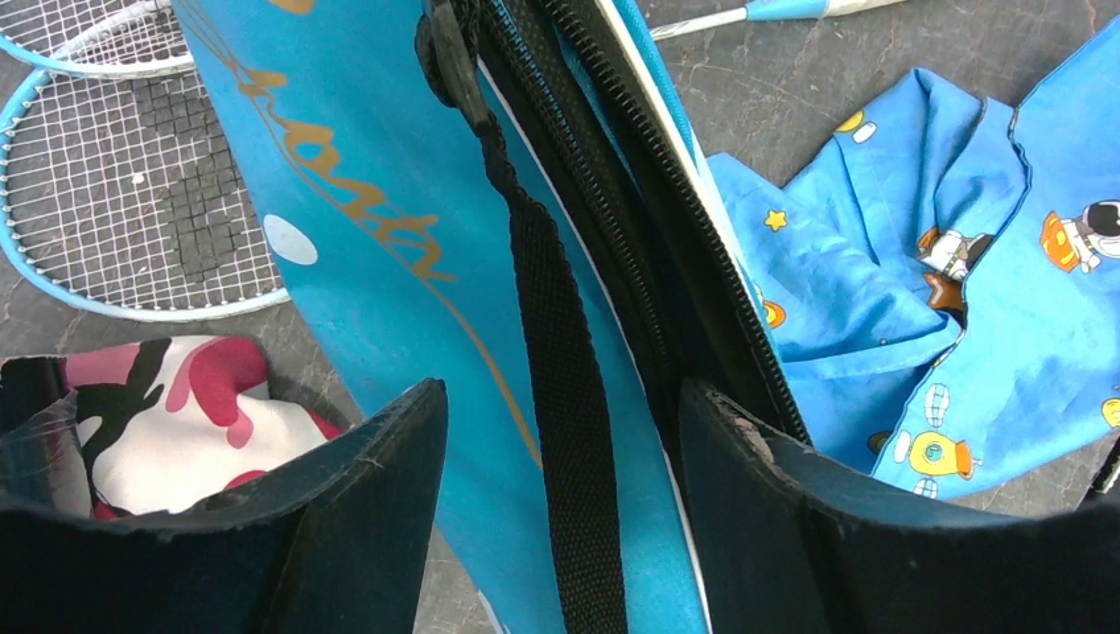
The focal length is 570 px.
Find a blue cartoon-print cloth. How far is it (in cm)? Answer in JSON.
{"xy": [931, 250], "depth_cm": 30.8}
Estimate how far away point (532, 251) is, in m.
0.115
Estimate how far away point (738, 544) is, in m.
0.096
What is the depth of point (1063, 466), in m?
0.321
